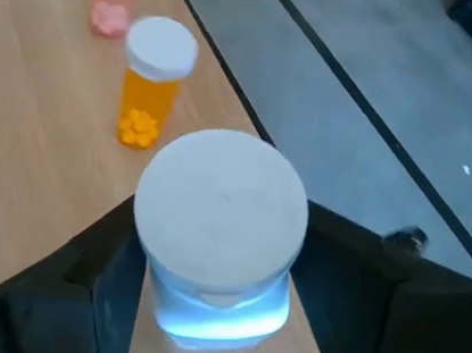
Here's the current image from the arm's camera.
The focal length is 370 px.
How far is the white-capped bottle at (217, 217) laterally from where the fingertips are?
3mm left
